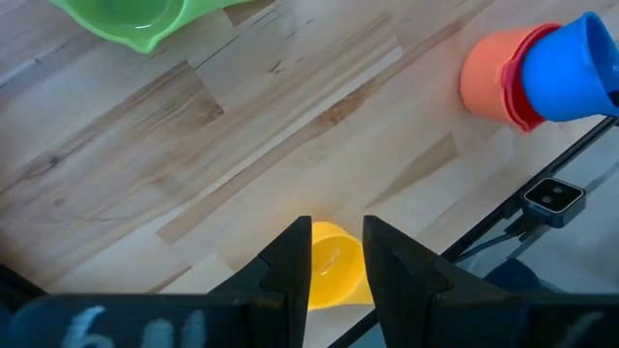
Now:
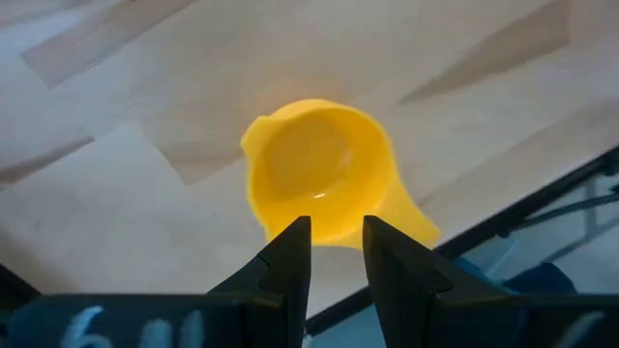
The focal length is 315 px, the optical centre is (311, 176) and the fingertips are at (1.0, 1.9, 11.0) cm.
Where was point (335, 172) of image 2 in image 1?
[335, 259]
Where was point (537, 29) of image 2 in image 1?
[438, 153]
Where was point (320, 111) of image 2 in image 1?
[325, 239]
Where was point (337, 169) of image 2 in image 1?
[336, 257]
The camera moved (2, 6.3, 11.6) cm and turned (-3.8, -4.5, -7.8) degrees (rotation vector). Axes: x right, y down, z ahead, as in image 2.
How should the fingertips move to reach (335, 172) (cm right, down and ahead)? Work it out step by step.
Match in image 1: (335, 259)
Lens distortion: small
With the camera's turn undone = (335, 259) rotated by (3.8, 4.5, 7.8) degrees = (349, 242)
Parallax in y = 242 - 172 = 70 px
Pixels from centre = 242 - 176 = 66 px
Depth = (focal length × move down - pixels from centre × move ahead) / parallax = (315 × 6.3 - 66 × 11.6) / 70 = (1984.5 - 765.6) / 70 = 1218.9 / 70 = 17.4 cm
Right of the camera = (x - centre x) × depth / focal length = (335 - 311) × 17.4 / 315 = 1.3 cm
Down from the camera = (y - centre y) × depth / focal length = (172 - 176) × 17.4 / 315 = -0.2 cm
Offset = (right, down, depth) - fingertips = (1.3, -0.2, 17.4) - (1.0, 1.9, 11.0) = (0.3, -2.1, 6.4) cm
Between the fingers? no
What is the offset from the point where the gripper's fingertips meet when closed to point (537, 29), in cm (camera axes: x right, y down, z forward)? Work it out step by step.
Match in image 1: (438, 153)
Lens distortion: small
With the camera's turn undone = (438, 153) rotated by (3.8, 4.5, 7.8) degrees = (472, 151)
Parallax in y = 151 - 29 = 122 px
Pixels from centre = 151 - 176 = -25 px
Depth = (focal length × move down - pixels from centre × move ahead) / parallax = (315 × 6.3 - (-25) × 11.6) / 122 = (1984.5 - (-290)) / 122 = 2274.5 / 122 = 18.6 cm
Right of the camera ≈ 13.6 cm
Down from the camera ≈ -8.8 cm
Offset = (right, down, depth) - fingertips = (13.6, -8.8, 18.6) - (1.0, 1.9, 11.0) = (12.6, -10.7, 7.6) cm
Between the fingers? no
